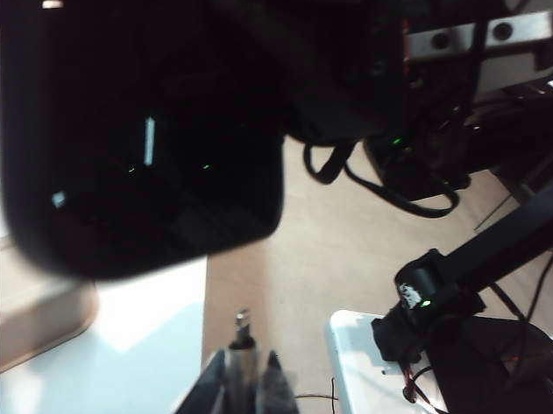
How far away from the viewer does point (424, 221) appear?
249.1 centimetres

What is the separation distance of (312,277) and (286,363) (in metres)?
0.440

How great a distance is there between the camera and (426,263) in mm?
447

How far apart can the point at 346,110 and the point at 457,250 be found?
340 millimetres

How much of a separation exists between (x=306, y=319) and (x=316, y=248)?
41.2 cm

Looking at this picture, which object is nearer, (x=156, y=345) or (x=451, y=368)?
(x=156, y=345)

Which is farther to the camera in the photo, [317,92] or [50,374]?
[50,374]

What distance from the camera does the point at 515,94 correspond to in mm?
267

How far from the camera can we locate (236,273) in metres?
1.546

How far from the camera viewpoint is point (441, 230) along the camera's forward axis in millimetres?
2491

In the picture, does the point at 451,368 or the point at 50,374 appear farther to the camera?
the point at 451,368

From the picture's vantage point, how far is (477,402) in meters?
0.500

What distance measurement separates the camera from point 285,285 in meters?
1.612

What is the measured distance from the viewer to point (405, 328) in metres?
0.474

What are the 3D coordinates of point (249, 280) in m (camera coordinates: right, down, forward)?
(-0.106, 0.287, 1.550)

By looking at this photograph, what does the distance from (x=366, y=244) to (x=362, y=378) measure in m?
1.622

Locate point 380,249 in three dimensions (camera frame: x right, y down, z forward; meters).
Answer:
(0.545, 0.225, 2.070)

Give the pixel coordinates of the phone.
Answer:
(145, 127)
